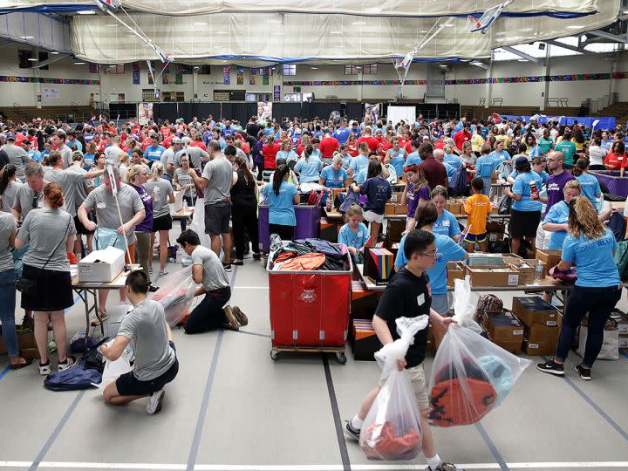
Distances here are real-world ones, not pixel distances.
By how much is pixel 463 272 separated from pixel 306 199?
3.82m

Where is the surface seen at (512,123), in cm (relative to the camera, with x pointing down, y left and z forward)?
(-416, -736, 2166)

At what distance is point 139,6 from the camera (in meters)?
16.7

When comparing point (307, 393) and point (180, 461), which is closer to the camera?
point (180, 461)

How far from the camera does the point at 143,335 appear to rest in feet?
13.5

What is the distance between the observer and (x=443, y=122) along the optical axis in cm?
2736

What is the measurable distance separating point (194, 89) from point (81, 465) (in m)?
35.7

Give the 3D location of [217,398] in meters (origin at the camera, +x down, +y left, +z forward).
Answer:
(1.33, 0.79, 4.68)

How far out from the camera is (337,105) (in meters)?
31.2

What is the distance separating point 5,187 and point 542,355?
581 centimetres

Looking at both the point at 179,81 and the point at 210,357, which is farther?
the point at 179,81

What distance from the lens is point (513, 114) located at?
109 feet

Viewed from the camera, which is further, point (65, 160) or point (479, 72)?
point (479, 72)

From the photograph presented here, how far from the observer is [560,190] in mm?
7441

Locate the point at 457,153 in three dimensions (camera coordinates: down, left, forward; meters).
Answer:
(-1.86, -3.23, 13.11)

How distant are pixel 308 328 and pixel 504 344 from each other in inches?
74.9

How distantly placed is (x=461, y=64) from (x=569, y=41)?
8.02 meters

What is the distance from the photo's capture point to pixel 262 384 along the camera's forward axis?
4.94 meters

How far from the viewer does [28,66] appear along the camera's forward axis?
31538 mm

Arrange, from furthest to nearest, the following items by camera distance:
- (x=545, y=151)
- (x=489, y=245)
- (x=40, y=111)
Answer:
1. (x=40, y=111)
2. (x=545, y=151)
3. (x=489, y=245)

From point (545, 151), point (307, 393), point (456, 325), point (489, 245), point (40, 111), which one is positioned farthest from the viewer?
point (40, 111)

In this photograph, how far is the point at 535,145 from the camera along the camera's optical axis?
14850 millimetres

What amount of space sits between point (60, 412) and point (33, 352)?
3.60 ft
